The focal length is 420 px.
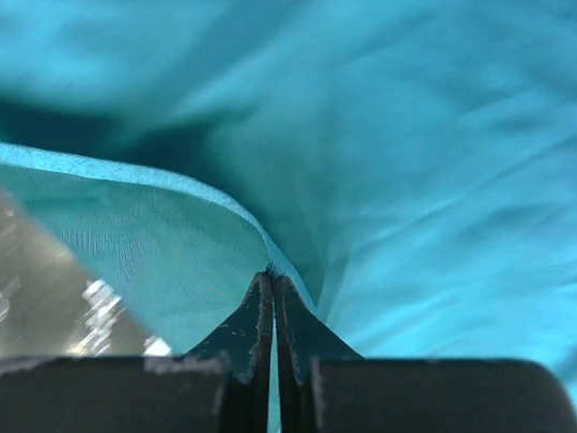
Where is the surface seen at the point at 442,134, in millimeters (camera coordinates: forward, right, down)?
(187, 68, -36)

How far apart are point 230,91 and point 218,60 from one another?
0.012m

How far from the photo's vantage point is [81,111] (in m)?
0.164

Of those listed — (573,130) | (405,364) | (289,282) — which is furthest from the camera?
(573,130)

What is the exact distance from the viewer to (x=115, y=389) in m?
0.032

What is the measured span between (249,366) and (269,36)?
131 millimetres

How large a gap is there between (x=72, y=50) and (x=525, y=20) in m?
0.177

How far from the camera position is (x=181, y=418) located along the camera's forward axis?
31 mm

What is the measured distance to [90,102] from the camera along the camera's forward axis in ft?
0.535

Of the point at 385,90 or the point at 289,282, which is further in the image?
the point at 385,90

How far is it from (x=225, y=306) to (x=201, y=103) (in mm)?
96

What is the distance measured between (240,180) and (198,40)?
57 mm

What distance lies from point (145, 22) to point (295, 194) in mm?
90

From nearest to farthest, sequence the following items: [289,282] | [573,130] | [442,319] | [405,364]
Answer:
[405,364] < [289,282] < [573,130] < [442,319]

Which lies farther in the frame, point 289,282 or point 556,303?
point 556,303

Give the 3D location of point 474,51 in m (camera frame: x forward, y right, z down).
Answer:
(0.174, 0.076, -0.067)

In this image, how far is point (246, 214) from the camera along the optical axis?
18.1 cm

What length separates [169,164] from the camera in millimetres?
175

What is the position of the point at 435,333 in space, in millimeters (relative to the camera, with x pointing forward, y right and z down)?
(229, 80, 64)

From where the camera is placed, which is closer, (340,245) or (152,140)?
(152,140)

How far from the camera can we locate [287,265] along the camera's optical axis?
196mm

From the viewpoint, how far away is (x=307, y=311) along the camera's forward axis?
105 mm

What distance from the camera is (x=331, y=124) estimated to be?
17.9 centimetres
